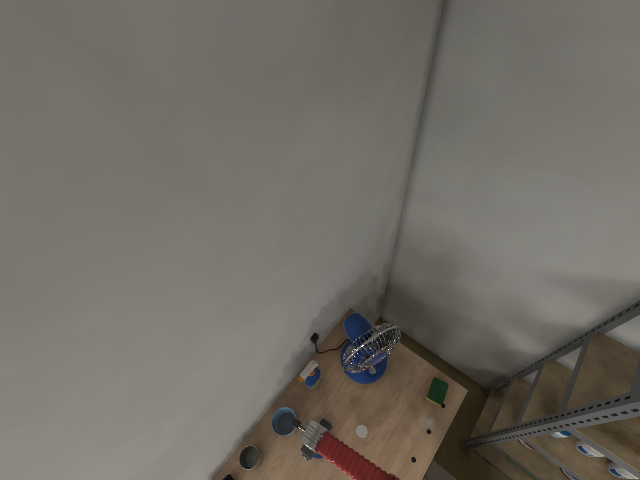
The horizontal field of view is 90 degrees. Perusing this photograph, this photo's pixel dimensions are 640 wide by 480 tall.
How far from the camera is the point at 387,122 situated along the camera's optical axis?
36.16 inches

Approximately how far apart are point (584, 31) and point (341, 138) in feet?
1.87

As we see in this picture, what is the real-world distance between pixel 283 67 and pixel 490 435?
1868 millimetres

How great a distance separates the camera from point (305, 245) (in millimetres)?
891

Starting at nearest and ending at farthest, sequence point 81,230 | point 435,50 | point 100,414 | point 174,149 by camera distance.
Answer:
point 81,230
point 174,149
point 100,414
point 435,50

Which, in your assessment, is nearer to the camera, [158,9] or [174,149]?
[158,9]

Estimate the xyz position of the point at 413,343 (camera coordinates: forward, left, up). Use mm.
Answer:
(2355, -689, -763)

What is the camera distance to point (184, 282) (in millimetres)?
582

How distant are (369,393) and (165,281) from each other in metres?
1.13

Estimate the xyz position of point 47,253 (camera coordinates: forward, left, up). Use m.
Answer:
(0.376, 0.320, -0.016)

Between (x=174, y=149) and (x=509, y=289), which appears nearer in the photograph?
(x=174, y=149)

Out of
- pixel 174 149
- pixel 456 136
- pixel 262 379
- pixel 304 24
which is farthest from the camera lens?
pixel 262 379

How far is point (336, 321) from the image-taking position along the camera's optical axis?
1551 millimetres

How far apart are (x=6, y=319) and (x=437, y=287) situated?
1.68 meters

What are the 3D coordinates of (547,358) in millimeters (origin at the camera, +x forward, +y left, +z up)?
(1467, -1045, -544)

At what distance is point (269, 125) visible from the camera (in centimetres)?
55.7

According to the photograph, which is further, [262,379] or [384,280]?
[384,280]

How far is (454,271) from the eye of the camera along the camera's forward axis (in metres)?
1.53

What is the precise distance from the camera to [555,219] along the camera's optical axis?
1.03 metres

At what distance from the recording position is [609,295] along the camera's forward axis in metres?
1.08

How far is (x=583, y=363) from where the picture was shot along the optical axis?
114.4cm

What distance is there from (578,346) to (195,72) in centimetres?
167.4

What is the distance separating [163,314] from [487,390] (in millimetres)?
2268
